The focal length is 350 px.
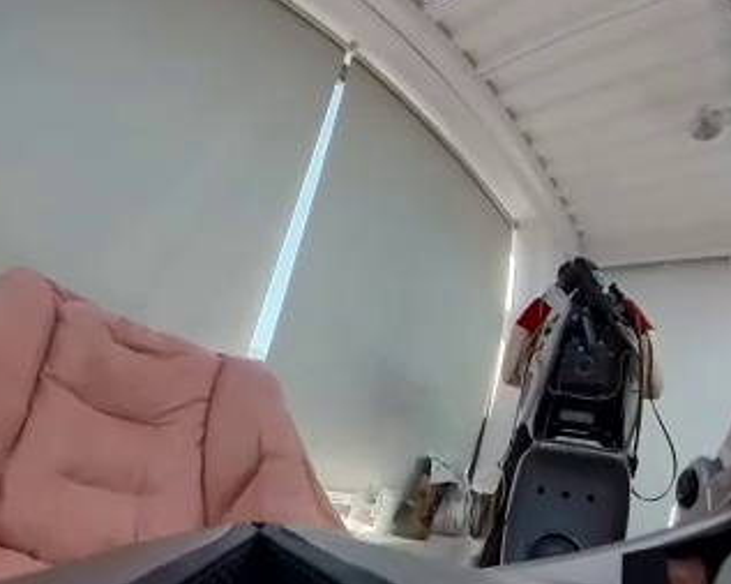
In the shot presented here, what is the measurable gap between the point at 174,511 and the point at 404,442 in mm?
1272

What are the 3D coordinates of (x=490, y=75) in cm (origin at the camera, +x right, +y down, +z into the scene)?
(78.9, -128.7, 204.1)

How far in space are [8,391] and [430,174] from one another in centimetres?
202.1

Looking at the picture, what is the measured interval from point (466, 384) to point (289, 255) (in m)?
1.307

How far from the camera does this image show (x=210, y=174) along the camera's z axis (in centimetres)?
105.6

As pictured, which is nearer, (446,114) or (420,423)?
(420,423)

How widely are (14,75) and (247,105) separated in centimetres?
79.2

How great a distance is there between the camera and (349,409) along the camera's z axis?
4.338 ft

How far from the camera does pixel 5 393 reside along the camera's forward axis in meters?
0.300

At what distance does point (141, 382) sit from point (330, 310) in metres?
0.844

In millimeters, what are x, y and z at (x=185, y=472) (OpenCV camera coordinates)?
(-297, 308, 486)

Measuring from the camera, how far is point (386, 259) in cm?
159.2

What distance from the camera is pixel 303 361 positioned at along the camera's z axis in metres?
1.197

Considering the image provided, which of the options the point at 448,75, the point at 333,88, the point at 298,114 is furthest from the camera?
the point at 448,75

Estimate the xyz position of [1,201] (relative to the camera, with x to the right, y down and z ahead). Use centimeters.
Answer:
(-90.4, -29.4, 59.2)

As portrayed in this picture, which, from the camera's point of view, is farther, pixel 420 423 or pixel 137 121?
pixel 420 423

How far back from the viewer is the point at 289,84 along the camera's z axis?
137.0 centimetres

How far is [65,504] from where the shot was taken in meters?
0.304

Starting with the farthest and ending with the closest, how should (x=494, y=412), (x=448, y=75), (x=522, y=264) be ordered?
(x=522, y=264) → (x=494, y=412) → (x=448, y=75)

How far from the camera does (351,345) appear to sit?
1.374 m

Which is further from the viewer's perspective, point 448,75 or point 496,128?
point 496,128

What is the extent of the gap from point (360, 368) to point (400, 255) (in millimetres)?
569

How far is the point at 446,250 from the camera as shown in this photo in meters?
1.968
